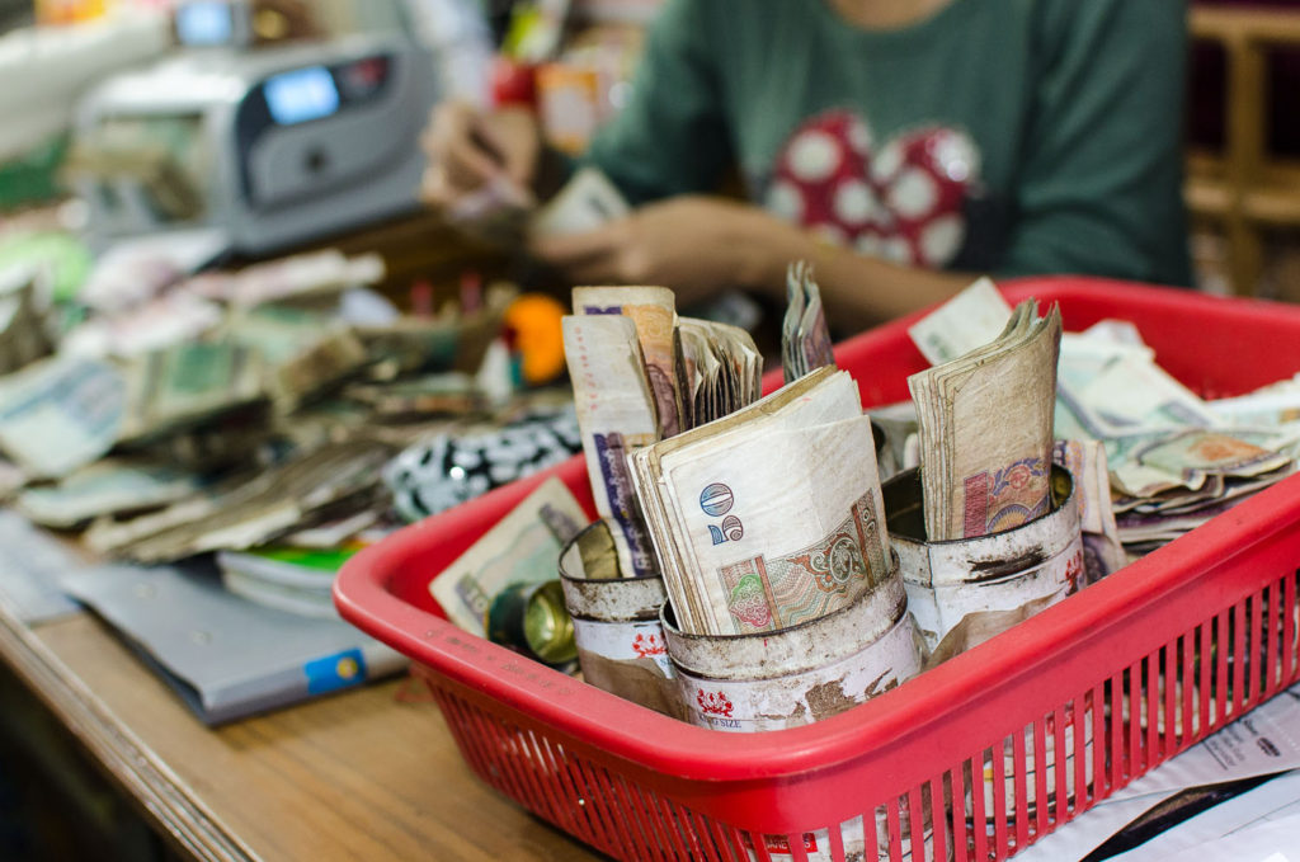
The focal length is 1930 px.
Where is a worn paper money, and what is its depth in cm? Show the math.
Pixel: (767, 510)
Edges: (676, 612), (858, 401)
Size in pixels = sqrt((858 - 676)**2 + (612 - 401)**2) = 279 px
Real size ~ 8.6 cm
Depth = focal length * real size / size in pixels = 1930 * 8.6 / 279 = 59.5 cm
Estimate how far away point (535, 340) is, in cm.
99.8
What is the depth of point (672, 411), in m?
0.632
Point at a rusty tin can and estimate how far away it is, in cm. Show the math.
Pixel: (797, 664)
Edges: (681, 691), (914, 639)
Size in pixels = sqrt((914 - 681)**2 + (691 - 639)**2) = 239 px
Real size ~ 7.3 cm
Depth = focal length * real size / size in pixels = 1930 * 7.3 / 239 = 58.9 cm
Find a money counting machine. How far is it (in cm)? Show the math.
Pixel: (255, 142)
Edges: (67, 170), (427, 113)
Size in pixels = sqrt((427 - 67)**2 + (170 - 113)**2) = 364 px
Real size ~ 24.9 cm
Depth = focal length * real size / size in pixels = 1930 * 24.9 / 364 = 132.0 cm
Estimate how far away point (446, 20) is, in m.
1.756
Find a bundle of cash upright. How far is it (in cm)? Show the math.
Pixel: (646, 391)
Edges: (626, 576), (664, 287)
Size in pixels = sqrt((664 - 626)**2 + (576 - 287)**2) = 291 px
Real size ~ 9.7 cm
Depth = focal length * real size / size in pixels = 1930 * 9.7 / 291 = 64.3 cm
